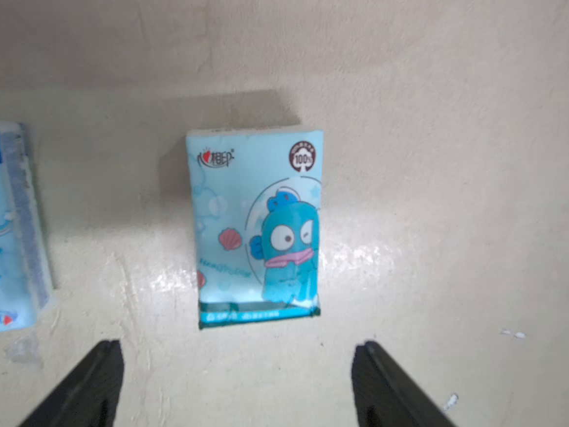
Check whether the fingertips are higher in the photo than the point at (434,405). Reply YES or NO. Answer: YES.
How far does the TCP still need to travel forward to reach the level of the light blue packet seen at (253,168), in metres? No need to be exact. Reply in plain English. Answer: The approach depth from the fingertips to the light blue packet seen at (253,168) is about 0.04m.
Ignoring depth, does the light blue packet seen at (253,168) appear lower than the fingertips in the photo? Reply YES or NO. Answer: NO.
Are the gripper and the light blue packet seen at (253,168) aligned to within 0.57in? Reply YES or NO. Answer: NO
